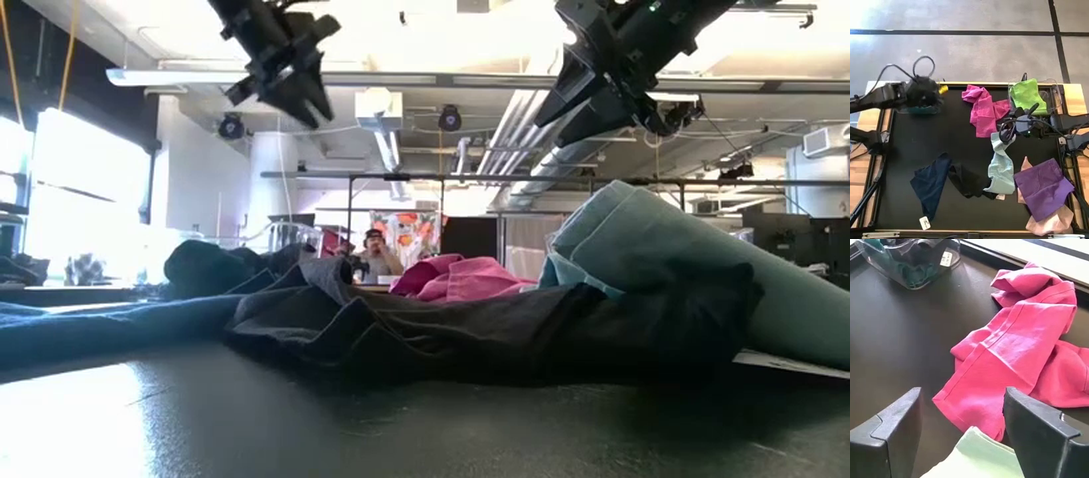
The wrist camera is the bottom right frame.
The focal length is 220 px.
How far do I shift left or right to line up with the teal towel near (901, 268)? (Unit: millimeters) Answer in a sentence.
Answer:
The lateral move that lines the hand up with the teal towel near (901, 268) is 98 millimeters to the left.
Find the distance between the teal towel near (901, 268) and the camera. (Unit: millimeters) Answer in a sentence.
Answer:
The distance from the camera to the teal towel near (901, 268) is 436 millimeters.
